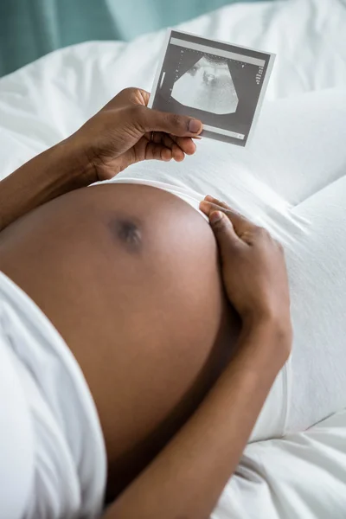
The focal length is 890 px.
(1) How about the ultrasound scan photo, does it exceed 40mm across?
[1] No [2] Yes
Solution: 2
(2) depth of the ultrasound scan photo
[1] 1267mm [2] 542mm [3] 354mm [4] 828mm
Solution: 4
